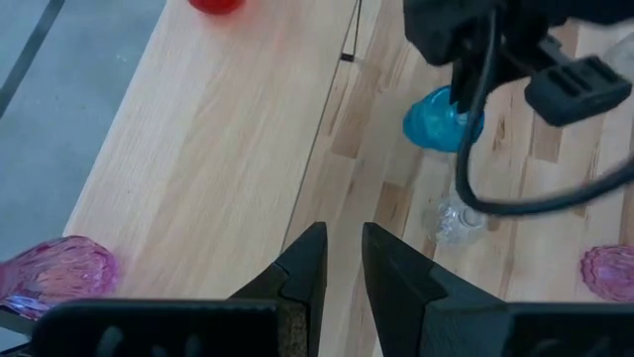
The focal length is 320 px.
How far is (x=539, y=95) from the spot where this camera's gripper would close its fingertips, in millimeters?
171

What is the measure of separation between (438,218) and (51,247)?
39.4cm

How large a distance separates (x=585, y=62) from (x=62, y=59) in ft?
6.240

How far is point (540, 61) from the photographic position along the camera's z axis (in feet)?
0.699

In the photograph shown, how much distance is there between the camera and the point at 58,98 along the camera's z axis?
1.413 meters

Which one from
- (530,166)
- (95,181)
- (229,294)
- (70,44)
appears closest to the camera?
(229,294)

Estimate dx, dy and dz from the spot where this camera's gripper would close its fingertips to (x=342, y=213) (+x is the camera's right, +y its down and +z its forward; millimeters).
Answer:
(21, 24, 322)

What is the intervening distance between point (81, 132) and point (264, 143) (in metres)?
1.462

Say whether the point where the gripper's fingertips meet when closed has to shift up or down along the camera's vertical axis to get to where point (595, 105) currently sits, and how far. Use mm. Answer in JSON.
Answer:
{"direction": "up", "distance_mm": 64}

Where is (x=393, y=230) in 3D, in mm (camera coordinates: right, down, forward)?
(99, 65, 425)

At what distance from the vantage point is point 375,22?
49.4cm

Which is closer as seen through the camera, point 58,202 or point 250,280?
point 250,280

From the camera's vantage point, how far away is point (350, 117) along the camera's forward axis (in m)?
0.461

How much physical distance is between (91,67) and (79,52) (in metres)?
0.108

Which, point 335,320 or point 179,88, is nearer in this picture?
point 179,88

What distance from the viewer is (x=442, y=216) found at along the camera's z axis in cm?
39.3

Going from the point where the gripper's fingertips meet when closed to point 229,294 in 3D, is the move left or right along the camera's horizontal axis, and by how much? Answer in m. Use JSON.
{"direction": "left", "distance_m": 0.087}

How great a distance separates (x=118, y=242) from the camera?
28.5 centimetres

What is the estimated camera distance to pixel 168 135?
30.6 centimetres

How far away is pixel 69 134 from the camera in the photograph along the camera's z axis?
1.375 m

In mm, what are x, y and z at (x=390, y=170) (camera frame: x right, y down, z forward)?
(98, -15, 442)

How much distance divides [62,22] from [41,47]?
0.153 m

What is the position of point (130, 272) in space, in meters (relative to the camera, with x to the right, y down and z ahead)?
(-0.166, 0.080, 0.279)

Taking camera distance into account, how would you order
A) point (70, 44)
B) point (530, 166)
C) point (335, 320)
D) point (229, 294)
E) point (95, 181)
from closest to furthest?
point (229, 294) < point (95, 181) < point (335, 320) < point (530, 166) < point (70, 44)

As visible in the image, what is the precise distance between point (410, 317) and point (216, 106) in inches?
11.45

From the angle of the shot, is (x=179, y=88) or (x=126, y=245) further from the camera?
(x=179, y=88)

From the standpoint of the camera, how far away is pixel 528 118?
451mm
